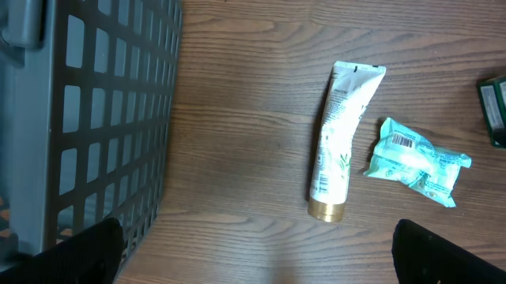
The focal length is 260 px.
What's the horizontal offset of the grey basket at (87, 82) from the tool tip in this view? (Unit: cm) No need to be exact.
Roughly 10 cm left.
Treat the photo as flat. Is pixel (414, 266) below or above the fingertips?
Pixel (414, 266) appears below the fingertips in the photo.
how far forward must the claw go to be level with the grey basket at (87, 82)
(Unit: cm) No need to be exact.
Still 8 cm.
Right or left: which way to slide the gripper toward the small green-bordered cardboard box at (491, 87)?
Right.
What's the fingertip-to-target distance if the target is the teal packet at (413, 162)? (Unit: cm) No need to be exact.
roughly 30 cm
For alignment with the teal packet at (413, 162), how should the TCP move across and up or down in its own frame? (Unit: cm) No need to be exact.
Move 20 cm right and 9 cm down.
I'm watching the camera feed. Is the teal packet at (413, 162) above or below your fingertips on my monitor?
In the image, the teal packet at (413, 162) is above the fingertips.
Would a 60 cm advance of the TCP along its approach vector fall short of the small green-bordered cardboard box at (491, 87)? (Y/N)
N
